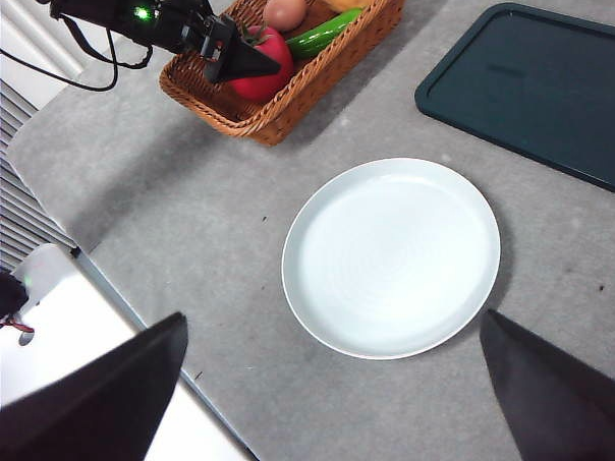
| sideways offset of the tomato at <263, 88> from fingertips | 7.8cm left. |
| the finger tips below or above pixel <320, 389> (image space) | Above. |
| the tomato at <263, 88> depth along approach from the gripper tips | 42.1cm. |
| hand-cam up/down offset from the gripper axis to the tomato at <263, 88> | 2.0cm up. |
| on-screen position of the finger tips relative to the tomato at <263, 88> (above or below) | Below. |
